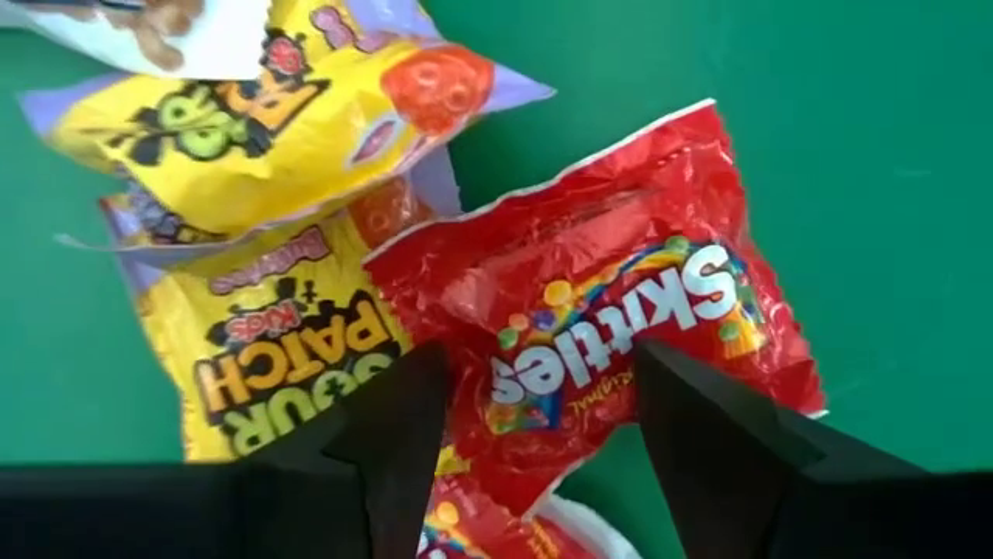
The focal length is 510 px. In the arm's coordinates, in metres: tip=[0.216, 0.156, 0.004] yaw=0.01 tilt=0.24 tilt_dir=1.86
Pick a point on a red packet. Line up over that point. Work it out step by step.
Red packet: at (608, 256)
Spot straight below the gripper: (545, 362)
Gap right in the image ≈ 0.012 m
Gap up in the image ≈ 0.024 m
Image right, in the arm's axes = (cos(yaw), sin(yaw)) = (cos(0.01), sin(0.01)) = (1.000, 0.010)
Image up, in the arm's axes = (-sin(yaw), cos(yaw)) = (-0.010, 1.000)
Move = gap right × image right + gap up × image up = 0.012 × (1.000, 0.010) + 0.024 × (-0.010, 1.000) = (0.012, 0.024) m
New position = tip + move = (0.216, 0.156) + (0.012, 0.024) = (0.228, 0.180) m
Distance to move = √(0.012² + 0.024²) = 0.027 m
Lined up already (within 0.02 m)? 0.027 ≥ 0.02, so no
